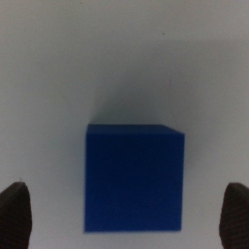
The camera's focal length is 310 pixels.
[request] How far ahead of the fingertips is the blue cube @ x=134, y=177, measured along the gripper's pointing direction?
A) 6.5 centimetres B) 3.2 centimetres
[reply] B) 3.2 centimetres
